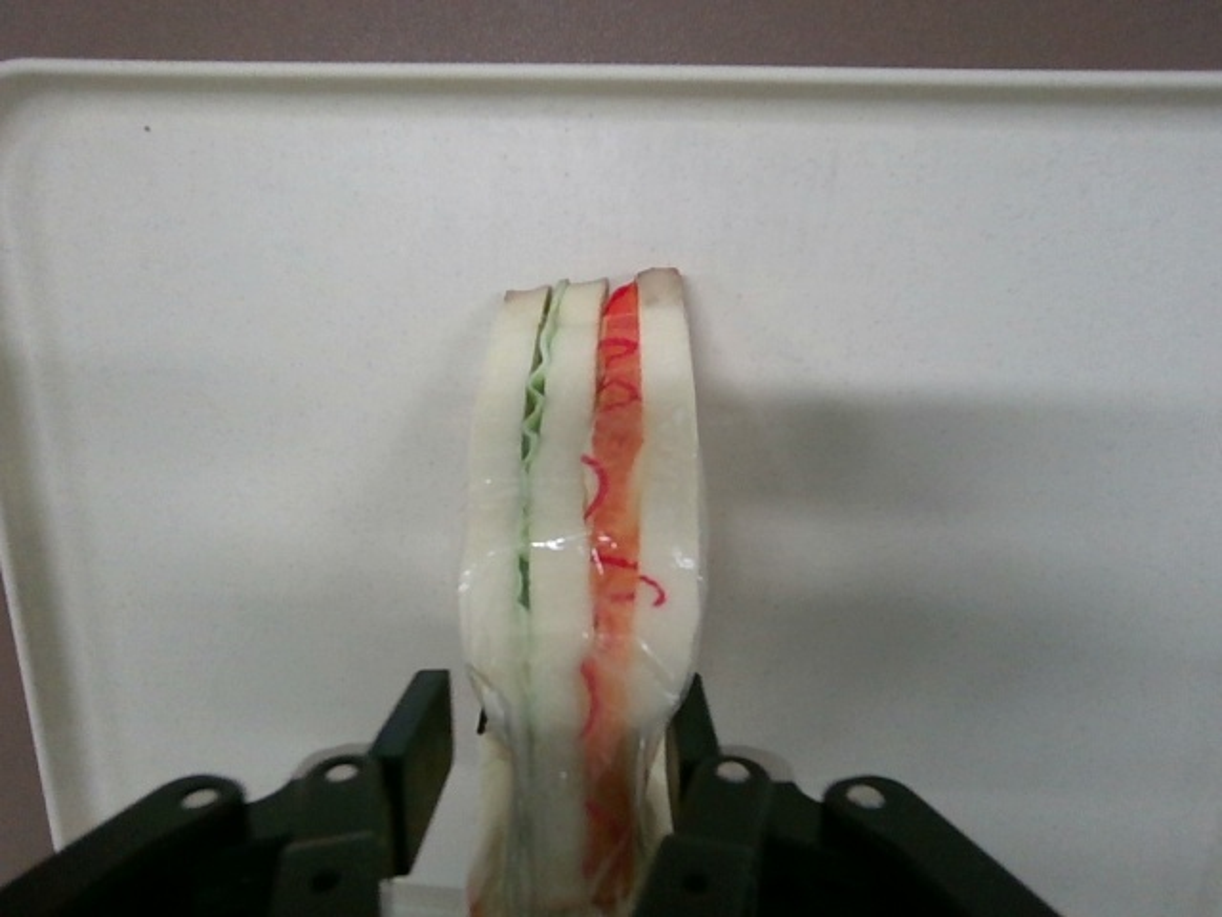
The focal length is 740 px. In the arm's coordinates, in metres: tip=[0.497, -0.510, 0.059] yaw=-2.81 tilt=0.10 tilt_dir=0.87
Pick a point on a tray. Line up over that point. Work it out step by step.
Tray: at (951, 272)
Where the gripper would land: (561, 705)
Offset right in the picture ≈ 0.095 m
Offset up in the picture ≈ 0.093 m
Picture right, in the arm's axes = (cos(yaw), sin(yaw)) = (cos(-2.81), sin(-2.81)) = (-0.946, -0.326)
Picture up, in the arm's axes = (-sin(yaw), cos(yaw)) = (0.326, -0.946)
Move = offset right × picture right + offset up × picture up = 0.095 × (-0.946, -0.326) + 0.093 × (0.326, -0.946) = (-0.060, -0.119) m
New position = tip + move = (0.497, -0.510) + (-0.060, -0.119) = (0.437, -0.629) m
Distance to move = √((-0.060)² + (-0.119)²) = 0.133 m
Already lined up (within 0.02 m)? 0.133 ≥ 0.02, so no
